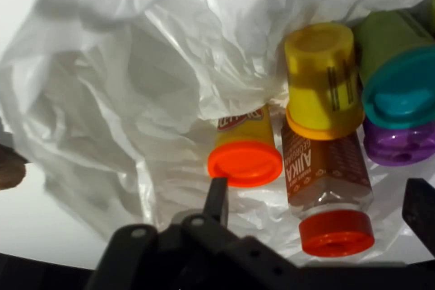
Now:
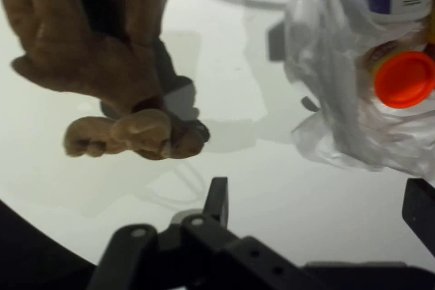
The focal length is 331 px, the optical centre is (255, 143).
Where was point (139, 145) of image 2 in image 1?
out of view
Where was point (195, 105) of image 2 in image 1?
[5, 125]
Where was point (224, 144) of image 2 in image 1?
hidden
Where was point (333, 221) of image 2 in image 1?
hidden
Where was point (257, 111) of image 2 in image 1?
hidden
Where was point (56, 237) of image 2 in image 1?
out of view
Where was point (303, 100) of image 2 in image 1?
hidden
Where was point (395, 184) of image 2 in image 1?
hidden
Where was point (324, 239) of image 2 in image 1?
hidden
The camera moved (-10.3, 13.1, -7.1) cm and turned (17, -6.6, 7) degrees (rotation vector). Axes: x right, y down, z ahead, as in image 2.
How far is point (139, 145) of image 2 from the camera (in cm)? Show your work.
Match in image 1: out of view, so can't triangulate
Depth by eye ≈ 27.9 cm
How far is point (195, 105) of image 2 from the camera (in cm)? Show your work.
Match in image 1: (5, 125)
Lens distortion: small
Corrected for the turn = (5, 125) rotated by (-17, 6.6, -7) degrees = (57, 250)
Disparity in y = 250 - 105 = 145 px
Pixels from centre = 250 - 143 = 107 px
Depth = (focal length * move down - pixels from centre * move ahead) / disparity = (331 * 13.1 - 107 * (-7.1)) / 145 = (4336.1 - (-759.7)) / 145 = 5095.8 / 145 = 35.1 cm
